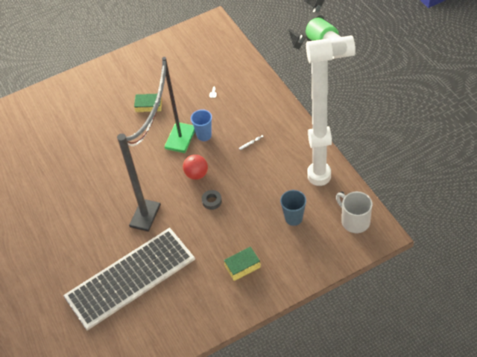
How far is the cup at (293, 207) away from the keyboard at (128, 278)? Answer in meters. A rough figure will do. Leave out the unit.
0.5
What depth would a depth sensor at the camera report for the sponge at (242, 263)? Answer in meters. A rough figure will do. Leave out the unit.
2.2
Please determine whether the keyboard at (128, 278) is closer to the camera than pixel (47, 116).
Yes.
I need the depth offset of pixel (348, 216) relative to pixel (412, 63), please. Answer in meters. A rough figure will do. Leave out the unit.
-1.7
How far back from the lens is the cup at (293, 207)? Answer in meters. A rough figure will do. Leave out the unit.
2.3
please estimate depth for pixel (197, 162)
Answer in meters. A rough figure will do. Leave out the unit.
2.4
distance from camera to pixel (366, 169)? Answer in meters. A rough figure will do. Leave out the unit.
3.6
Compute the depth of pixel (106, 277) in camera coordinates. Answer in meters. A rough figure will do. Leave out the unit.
2.2
